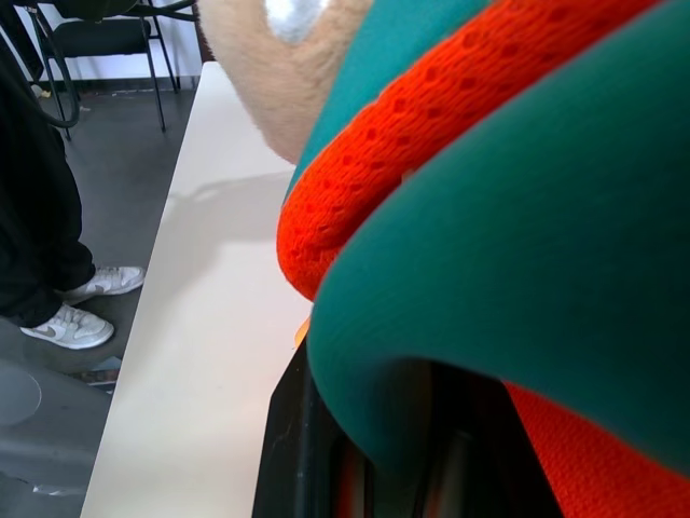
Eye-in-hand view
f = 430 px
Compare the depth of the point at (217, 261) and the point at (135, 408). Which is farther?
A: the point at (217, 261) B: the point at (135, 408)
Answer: A: the point at (217, 261)
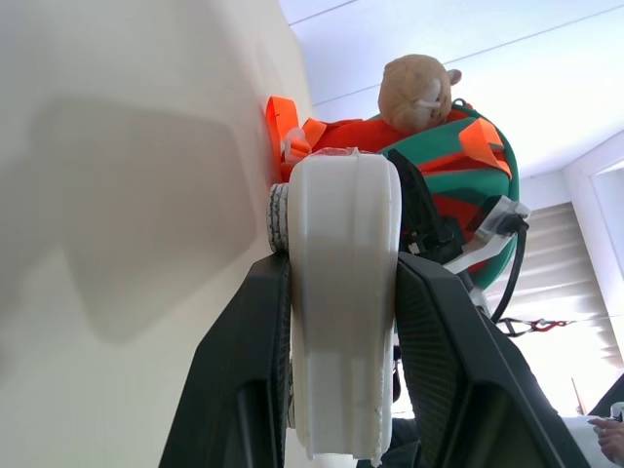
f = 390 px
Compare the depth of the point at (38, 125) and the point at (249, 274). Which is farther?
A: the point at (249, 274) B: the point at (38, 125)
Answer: B: the point at (38, 125)
